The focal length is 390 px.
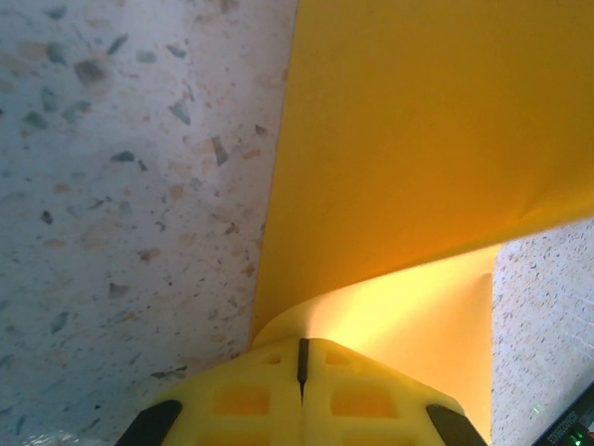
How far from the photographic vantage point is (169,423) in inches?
2.27

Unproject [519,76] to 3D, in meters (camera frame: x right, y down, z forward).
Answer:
(0.057, -0.038, 0.098)

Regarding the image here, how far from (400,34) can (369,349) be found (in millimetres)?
82

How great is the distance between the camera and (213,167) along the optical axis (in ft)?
0.206

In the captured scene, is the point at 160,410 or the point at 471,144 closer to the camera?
the point at 160,410

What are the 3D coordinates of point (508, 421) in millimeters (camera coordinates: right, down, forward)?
(136, 127, 248)

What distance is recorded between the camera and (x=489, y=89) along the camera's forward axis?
0.306 ft

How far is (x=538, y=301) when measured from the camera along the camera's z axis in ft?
0.613

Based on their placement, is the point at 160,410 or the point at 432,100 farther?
the point at 432,100

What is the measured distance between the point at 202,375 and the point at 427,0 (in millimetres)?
82

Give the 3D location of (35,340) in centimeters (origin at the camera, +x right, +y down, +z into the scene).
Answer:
(-3.9, 1.8, 5.8)

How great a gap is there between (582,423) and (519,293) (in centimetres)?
29.9

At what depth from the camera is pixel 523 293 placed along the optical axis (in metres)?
0.170

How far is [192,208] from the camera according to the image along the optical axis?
2.50 inches

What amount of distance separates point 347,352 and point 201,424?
34 millimetres

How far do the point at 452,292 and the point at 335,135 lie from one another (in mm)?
80

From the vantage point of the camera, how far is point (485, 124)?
98mm

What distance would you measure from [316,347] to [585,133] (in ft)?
0.356

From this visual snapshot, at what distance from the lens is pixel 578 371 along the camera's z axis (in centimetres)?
31.6

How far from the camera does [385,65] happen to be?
0.073 m

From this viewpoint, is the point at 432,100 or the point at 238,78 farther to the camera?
the point at 432,100
